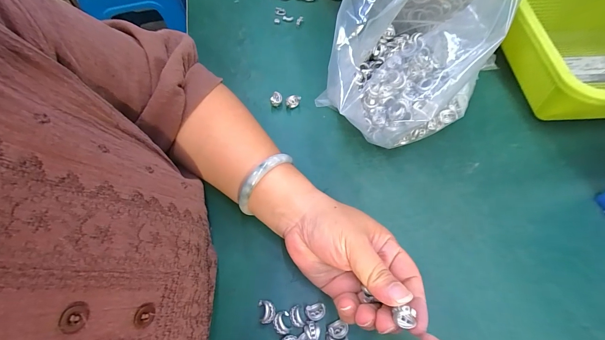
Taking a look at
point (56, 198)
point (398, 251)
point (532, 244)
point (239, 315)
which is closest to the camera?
point (56, 198)

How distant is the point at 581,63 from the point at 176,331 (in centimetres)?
54.5

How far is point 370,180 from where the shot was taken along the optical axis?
322 mm

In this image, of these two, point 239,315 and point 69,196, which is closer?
point 69,196

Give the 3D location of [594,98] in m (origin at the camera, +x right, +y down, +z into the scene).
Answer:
(0.276, -0.068, 0.289)

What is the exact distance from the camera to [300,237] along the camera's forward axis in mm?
235

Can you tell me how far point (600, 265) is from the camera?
0.288m

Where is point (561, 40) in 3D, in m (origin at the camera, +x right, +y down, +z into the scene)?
(0.352, -0.177, 0.415)

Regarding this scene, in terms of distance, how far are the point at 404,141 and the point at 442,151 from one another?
58mm

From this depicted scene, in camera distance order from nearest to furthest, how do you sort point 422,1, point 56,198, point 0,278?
point 0,278 < point 56,198 < point 422,1

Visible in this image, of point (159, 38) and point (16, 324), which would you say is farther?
point (159, 38)

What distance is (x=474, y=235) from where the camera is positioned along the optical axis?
29.8 cm

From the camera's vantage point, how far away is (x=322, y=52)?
1.315 ft

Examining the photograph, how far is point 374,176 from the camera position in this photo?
0.324 metres

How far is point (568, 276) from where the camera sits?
28.3 cm

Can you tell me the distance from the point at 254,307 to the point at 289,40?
0.349 metres

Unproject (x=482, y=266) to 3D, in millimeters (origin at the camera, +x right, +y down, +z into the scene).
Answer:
(172, 93, 286)

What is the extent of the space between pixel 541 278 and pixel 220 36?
0.473 metres

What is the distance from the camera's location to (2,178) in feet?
0.436

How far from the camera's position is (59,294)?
142 millimetres

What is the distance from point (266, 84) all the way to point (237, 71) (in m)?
0.045

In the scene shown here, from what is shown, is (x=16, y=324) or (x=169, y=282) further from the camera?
(x=169, y=282)

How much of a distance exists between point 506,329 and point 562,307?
5.8 centimetres
